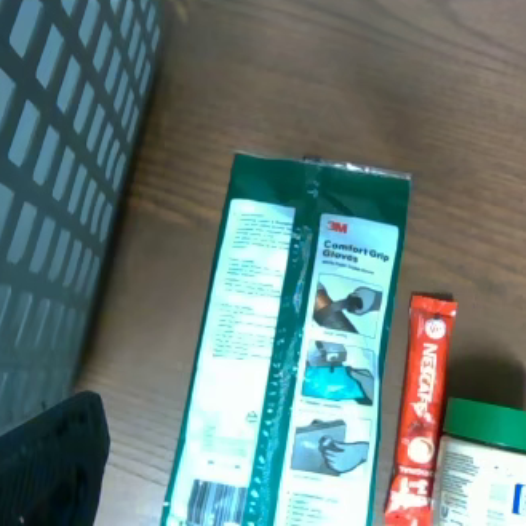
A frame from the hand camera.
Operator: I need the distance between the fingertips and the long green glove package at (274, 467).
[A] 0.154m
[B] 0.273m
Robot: [B]
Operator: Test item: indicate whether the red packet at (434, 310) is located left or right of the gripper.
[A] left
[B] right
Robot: [B]
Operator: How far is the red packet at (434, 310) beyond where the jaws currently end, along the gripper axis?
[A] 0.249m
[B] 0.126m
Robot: [A]
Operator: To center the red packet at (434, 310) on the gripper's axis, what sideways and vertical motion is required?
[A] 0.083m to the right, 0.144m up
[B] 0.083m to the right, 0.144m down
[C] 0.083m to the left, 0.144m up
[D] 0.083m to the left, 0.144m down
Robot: [B]
